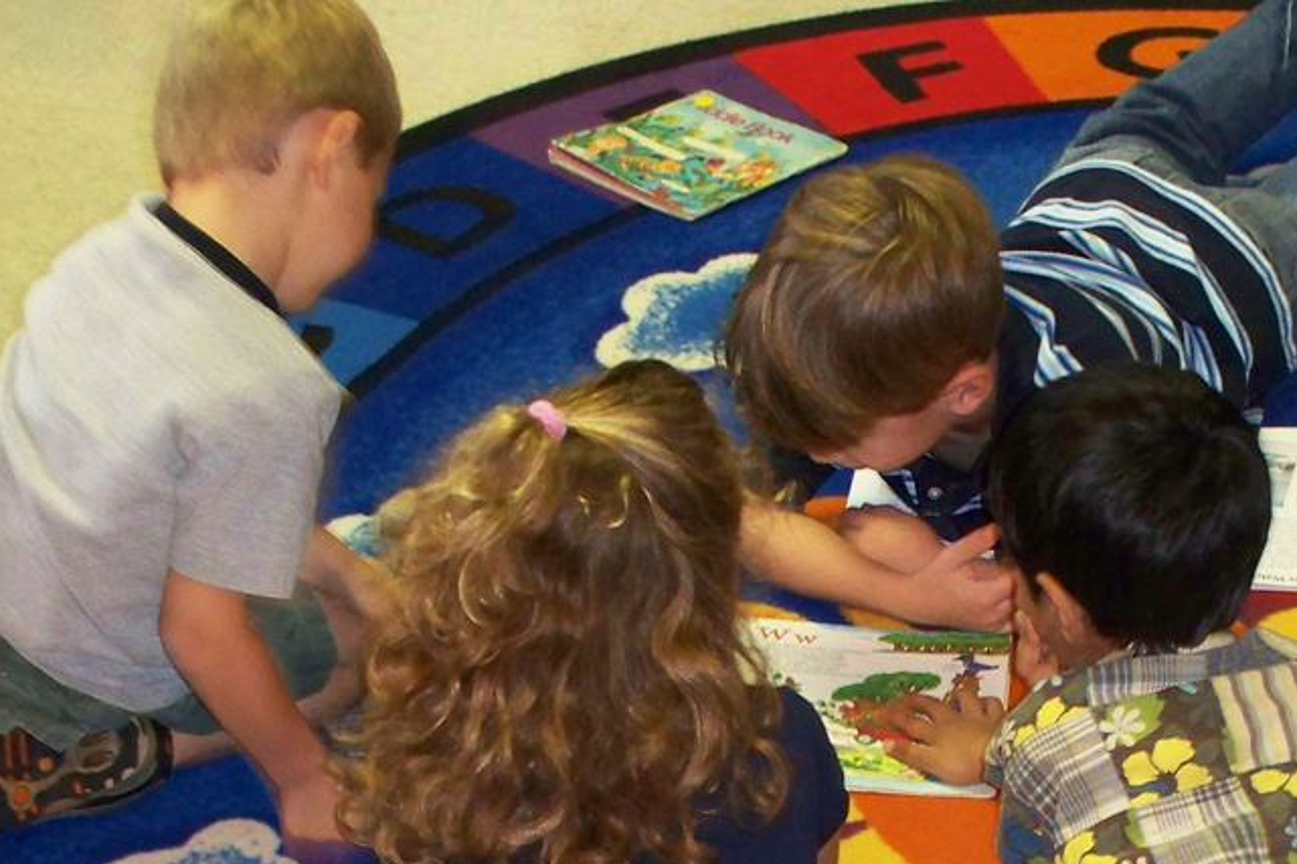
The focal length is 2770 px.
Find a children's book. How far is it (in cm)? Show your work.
Location: (693, 154)
Edge pixels: (549, 158), (844, 146)
Span in the image = √((844 − 549)² + (158 − 146)²) = 295 px
Physical span ≈ 29.4 cm
Depth = focal length × physical span / span in the image = 2770 × 29.4 / 295 = 276.1 cm
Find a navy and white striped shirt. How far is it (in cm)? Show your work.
Location: (1117, 304)
Edge pixels: (885, 474), (1239, 227)
Span in the image = √((1239 − 885)² + (474 − 227)²) = 432 px
Physical span ≈ 35.5 cm
Depth = focal length × physical span / span in the image = 2770 × 35.5 / 432 = 227.6 cm
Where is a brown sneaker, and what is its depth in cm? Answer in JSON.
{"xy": [37, 775], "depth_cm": 204.2}
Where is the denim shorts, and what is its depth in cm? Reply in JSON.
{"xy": [31, 682], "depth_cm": 203.9}
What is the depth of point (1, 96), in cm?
306.9
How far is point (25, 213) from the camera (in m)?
2.818
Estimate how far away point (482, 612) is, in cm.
160.8
